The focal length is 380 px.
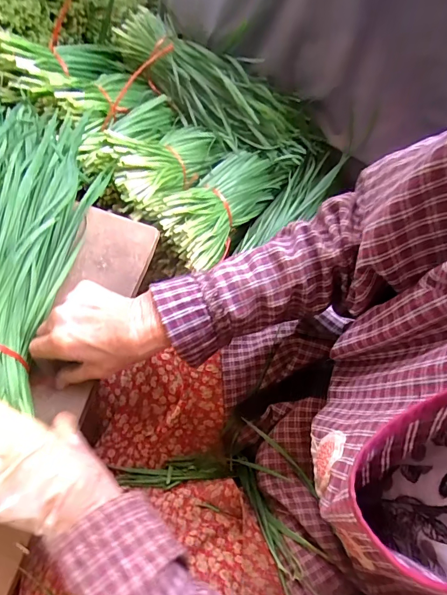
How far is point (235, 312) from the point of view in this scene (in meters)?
0.341

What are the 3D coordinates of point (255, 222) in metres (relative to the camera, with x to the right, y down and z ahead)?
(0.050, -0.111, 0.658)

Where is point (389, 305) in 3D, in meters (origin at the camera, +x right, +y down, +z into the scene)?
(0.123, 0.011, 0.295)

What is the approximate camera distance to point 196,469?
0.463 m

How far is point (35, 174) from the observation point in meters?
0.427

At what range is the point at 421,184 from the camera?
0.244 meters

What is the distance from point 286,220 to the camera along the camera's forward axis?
62.7 cm

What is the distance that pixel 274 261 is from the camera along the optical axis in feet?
1.149

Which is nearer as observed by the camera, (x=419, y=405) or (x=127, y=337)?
(x=419, y=405)

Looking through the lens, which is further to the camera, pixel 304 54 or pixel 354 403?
pixel 304 54

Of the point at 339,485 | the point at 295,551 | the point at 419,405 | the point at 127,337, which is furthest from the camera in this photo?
the point at 295,551

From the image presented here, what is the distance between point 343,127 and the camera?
69.7cm

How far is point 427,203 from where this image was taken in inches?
9.85

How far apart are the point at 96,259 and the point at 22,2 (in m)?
0.620

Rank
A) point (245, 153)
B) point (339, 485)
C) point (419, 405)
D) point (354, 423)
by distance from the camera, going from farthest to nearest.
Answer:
point (245, 153)
point (354, 423)
point (339, 485)
point (419, 405)

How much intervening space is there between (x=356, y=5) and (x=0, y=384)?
66.6cm

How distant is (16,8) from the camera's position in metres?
0.743

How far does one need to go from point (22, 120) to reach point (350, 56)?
506 millimetres

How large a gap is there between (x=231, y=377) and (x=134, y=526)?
23.1 cm

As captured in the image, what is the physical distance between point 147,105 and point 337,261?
52.6 cm

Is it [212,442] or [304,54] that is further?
[304,54]

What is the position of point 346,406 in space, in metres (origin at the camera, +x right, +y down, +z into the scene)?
(0.108, 0.101, 0.330)

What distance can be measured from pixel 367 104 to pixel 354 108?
0.020m
